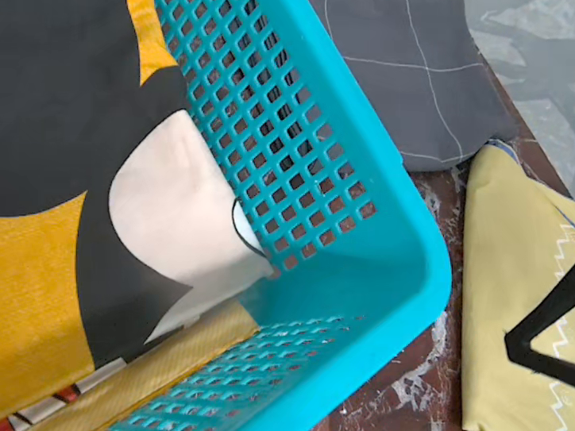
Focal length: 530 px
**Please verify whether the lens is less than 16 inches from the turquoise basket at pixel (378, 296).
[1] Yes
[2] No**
1

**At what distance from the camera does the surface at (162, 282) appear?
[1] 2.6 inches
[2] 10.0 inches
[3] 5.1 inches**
2

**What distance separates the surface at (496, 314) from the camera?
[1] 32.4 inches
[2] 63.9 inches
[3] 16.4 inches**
3

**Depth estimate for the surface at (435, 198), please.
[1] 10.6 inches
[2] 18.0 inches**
2

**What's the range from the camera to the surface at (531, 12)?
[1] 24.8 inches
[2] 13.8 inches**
1

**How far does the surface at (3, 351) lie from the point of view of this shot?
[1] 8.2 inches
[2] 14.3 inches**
1

